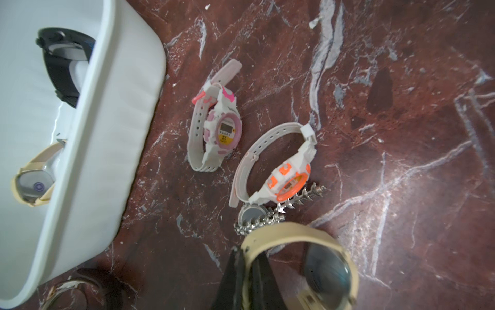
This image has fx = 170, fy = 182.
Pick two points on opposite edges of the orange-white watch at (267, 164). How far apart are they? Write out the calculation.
Real span ≈ 4.8 cm
Opposite edges: (243, 158), (308, 176)
Span in the image = √((308 − 243)² + (176 − 158)²) = 67 px
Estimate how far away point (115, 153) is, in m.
0.139
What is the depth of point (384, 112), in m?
0.117
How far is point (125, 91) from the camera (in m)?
0.130
